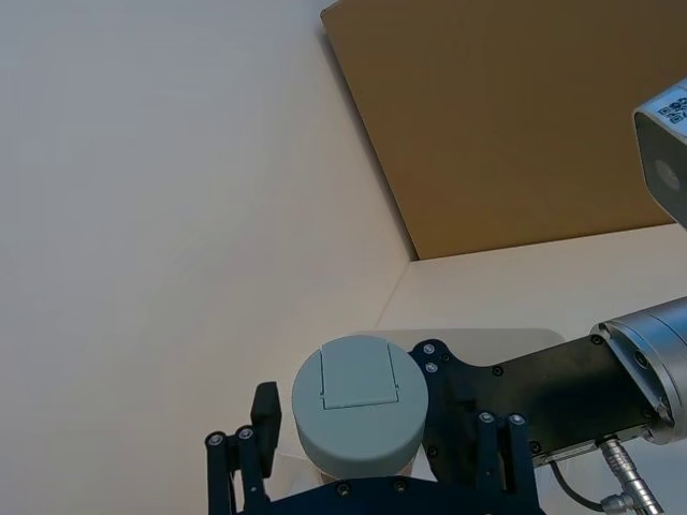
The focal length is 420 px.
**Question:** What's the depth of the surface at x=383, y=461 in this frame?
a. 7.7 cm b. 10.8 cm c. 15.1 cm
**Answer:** c

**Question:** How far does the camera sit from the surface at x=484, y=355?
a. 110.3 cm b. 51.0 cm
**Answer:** b

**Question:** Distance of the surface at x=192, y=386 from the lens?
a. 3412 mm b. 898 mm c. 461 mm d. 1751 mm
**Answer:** c

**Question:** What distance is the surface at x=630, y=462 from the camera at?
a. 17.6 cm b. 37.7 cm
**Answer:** a

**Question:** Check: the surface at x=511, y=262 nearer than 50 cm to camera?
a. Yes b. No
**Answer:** b

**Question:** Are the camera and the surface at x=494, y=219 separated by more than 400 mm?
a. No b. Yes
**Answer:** b

